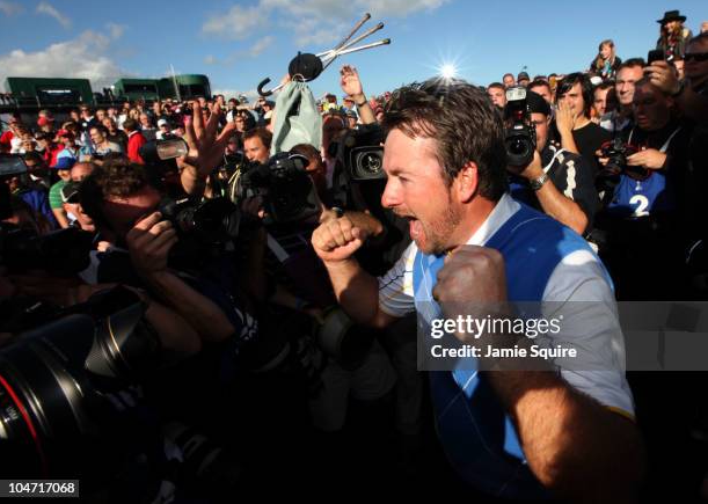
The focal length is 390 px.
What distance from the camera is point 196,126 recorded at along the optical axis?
305 centimetres

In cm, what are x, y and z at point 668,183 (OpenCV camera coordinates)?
(250, -55, 314)

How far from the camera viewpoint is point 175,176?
3.36 meters

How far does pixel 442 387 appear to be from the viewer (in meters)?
1.59

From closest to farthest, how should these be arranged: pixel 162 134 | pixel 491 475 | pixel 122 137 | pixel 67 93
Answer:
1. pixel 491 475
2. pixel 162 134
3. pixel 122 137
4. pixel 67 93

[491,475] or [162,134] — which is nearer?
[491,475]

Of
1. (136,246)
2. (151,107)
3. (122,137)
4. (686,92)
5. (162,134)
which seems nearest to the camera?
(136,246)

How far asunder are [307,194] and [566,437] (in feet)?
5.85

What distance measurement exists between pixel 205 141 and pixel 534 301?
272 centimetres

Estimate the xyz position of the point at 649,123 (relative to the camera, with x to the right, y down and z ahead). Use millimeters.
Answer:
(2539, -1105, 3383)

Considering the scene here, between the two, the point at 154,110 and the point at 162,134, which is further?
the point at 154,110

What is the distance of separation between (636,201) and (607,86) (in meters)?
3.82

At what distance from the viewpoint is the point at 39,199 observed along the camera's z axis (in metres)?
5.64

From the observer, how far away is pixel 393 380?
9.53 feet

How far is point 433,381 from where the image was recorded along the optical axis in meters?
1.67

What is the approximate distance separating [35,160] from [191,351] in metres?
6.85

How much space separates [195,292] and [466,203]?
1.38 metres

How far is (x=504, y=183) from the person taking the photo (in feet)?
5.25

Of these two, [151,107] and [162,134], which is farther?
[151,107]

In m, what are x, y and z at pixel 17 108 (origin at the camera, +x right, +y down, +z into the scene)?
(-21.46, -9.18, 25.08)

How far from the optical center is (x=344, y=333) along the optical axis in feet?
6.65

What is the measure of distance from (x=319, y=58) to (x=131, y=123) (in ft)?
19.1

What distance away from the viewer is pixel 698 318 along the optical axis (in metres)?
2.72
